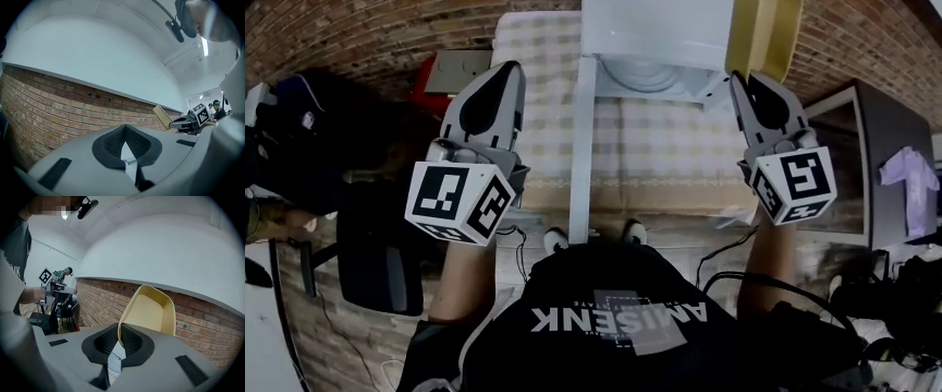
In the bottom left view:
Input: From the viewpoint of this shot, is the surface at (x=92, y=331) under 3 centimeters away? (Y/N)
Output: N
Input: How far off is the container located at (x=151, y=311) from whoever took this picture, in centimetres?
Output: 14.7 centimeters
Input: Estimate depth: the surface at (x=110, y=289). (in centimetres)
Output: 78.7 centimeters
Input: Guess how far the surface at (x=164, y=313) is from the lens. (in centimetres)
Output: 15.0 centimeters
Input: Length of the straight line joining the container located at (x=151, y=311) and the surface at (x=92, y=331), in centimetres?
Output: 14.7 centimeters
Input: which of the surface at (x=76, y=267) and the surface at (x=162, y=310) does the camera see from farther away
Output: the surface at (x=76, y=267)
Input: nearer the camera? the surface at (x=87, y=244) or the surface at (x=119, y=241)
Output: the surface at (x=119, y=241)
